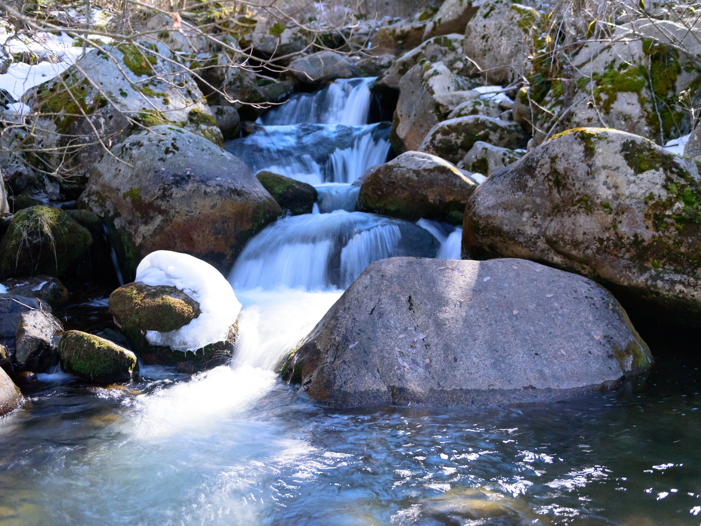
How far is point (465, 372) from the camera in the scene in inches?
158

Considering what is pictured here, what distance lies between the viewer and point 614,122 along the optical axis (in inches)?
290

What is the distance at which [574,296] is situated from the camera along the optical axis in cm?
444

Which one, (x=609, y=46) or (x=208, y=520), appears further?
(x=609, y=46)

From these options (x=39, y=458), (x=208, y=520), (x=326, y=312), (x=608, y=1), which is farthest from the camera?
(x=608, y=1)

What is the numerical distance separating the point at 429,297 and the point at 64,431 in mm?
2827

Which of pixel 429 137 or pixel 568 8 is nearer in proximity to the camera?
pixel 568 8

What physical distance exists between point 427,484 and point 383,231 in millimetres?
4735

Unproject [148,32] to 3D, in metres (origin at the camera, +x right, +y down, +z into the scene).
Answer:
(-1.11, -1.27, 3.08)

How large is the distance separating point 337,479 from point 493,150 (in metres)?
6.33

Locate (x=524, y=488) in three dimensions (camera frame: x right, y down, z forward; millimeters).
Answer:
(936, 1211, 2923)

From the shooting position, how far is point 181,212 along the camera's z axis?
7128 millimetres

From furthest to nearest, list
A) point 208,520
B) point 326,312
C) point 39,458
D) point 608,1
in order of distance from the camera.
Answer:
point 608,1
point 326,312
point 39,458
point 208,520

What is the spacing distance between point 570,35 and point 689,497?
24.2 ft

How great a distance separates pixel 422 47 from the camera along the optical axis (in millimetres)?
13055

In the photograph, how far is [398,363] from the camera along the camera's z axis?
13.3 ft

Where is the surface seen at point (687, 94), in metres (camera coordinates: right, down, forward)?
(4.28, -2.15, 6.90)

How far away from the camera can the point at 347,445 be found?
11.4 feet

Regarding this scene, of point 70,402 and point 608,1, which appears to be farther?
point 608,1

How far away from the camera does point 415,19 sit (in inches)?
666

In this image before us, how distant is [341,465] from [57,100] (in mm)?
8168

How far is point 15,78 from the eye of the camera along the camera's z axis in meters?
11.3

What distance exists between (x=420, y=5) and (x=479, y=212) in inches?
693
